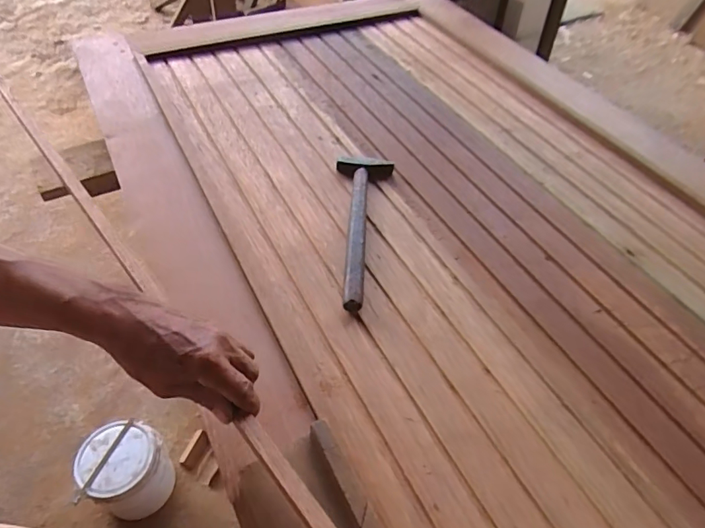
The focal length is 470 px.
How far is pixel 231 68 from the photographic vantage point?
3.129 ft

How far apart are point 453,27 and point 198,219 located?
82.4cm

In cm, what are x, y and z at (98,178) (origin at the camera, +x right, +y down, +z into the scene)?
(-42.0, -14.2, 77.3)

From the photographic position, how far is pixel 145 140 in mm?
759

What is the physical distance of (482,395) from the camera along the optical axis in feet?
1.688

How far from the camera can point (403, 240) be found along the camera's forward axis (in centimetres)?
67.0

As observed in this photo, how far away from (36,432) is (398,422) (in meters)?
1.256

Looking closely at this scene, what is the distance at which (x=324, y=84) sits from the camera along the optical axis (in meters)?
0.917

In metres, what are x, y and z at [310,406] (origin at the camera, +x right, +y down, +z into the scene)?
(-0.044, 0.151, 0.490)

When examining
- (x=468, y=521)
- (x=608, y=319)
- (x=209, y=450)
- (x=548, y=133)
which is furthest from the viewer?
(x=209, y=450)

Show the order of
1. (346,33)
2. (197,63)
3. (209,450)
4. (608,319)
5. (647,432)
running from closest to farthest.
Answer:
(647,432) < (608,319) < (197,63) < (346,33) < (209,450)

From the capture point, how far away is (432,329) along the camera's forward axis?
566mm

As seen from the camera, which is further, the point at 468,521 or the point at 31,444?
the point at 31,444

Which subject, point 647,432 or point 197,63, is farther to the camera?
point 197,63

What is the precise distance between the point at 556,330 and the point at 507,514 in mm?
234

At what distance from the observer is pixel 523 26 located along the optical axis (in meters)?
1.832

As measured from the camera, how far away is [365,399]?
0.506 meters

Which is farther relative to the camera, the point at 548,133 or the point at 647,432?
the point at 548,133

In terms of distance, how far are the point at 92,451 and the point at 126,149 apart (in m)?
0.741

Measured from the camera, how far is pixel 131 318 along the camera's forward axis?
1.283 ft

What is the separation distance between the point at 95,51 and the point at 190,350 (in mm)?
829

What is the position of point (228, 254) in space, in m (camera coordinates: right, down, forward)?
(-0.163, -0.012, 0.612)

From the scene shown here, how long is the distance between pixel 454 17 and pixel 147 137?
30.70 inches
